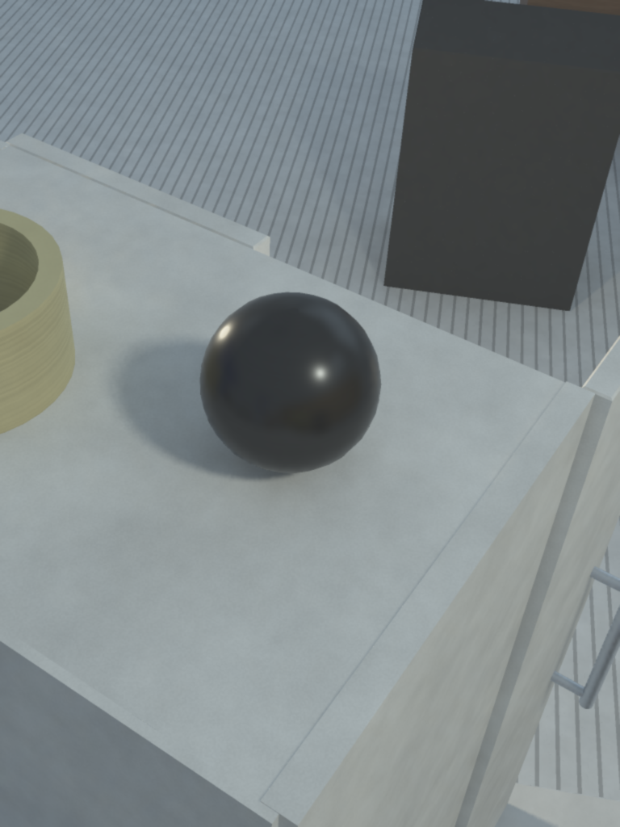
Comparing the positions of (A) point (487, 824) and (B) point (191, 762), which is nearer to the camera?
(B) point (191, 762)

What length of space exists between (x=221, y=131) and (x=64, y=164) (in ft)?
9.166

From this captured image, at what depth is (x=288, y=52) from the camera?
3678 millimetres

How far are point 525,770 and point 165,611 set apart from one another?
1.524 m

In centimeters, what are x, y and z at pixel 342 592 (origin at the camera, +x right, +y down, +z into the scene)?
(1.1, 6.1, 35.4)

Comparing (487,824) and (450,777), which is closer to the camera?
(450,777)

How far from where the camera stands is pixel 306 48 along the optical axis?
3.705 metres

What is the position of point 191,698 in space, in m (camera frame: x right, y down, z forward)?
(-0.037, 0.089, 0.321)

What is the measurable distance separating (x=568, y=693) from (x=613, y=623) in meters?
1.195

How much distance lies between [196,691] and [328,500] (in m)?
0.092

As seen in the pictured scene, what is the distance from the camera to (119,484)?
385 mm

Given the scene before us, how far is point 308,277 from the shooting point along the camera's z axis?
1.594 ft

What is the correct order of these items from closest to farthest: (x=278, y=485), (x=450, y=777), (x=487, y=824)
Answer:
(x=278, y=485) < (x=450, y=777) < (x=487, y=824)

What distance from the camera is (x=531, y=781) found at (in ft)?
5.579

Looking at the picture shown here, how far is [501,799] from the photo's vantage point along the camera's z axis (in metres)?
0.886

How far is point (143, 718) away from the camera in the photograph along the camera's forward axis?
0.315m

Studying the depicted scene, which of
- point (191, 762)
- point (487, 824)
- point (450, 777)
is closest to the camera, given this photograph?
point (191, 762)

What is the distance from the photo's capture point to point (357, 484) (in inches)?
15.38

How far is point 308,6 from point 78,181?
12.287 feet

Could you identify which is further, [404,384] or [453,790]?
[453,790]

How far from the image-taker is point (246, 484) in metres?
0.388

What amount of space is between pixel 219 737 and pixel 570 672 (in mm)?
1664

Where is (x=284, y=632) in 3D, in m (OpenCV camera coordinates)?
(-0.008, 0.072, 0.340)
